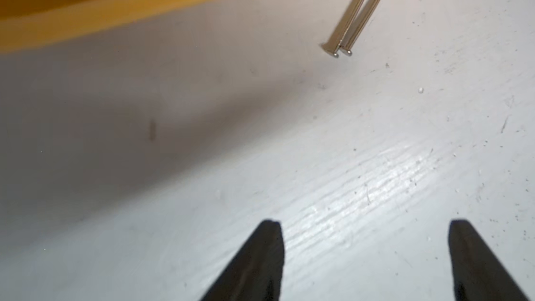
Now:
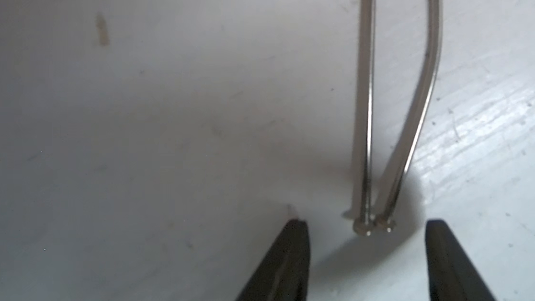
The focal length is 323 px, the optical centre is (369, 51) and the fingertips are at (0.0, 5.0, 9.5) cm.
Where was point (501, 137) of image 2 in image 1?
[394, 201]
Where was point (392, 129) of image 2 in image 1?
[330, 197]
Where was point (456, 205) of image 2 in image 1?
[365, 247]
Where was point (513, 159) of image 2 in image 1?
[400, 215]
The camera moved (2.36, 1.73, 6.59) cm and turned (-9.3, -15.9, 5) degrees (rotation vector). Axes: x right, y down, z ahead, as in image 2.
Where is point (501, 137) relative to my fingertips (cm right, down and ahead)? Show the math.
Match in image 1: (394, 201)
Lens distortion: small
Without the rotation = (394, 201) rotated by (9.3, 15.9, -5) degrees = (495, 142)
Shift in x = 495 - 501 = -6 px, too small to triangulate
Depth by eye: about 10.5 cm
Right of the camera: about 4.3 cm
Down from the camera: about 2.6 cm
Offset = (right, down, depth) - fingertips = (4.3, 2.6, 10.5) - (0.0, 5.0, 9.5) = (4.3, -2.4, 1.0) cm
Would the fingertips close on that exact spot? no
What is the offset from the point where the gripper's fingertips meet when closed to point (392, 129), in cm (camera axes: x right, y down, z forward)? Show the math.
Match in image 1: (330, 197)
Lens distortion: small
Without the rotation = (330, 197) rotated by (9.3, 15.9, -5) degrees = (430, 137)
Shift in x = 430 - 392 = 38 px
Pixels from centre = 430 - 369 = 61 px
Depth = (focal length * move right - pixels from centre * move ahead) / shift = (323 * 2.36 - 61 * 6.59) / 38 = (762.28 - 401.99) / 38 = 360.29 / 38 = 9.5 cm
Right of the camera: about 0.6 cm
Down from the camera: about 2.1 cm
Offset = (right, down, depth) - fingertips = (0.6, 2.1, 9.5) - (0.0, 5.0, 9.5) = (0.6, -2.9, 0.0) cm
Would the fingertips close on that exact spot? no
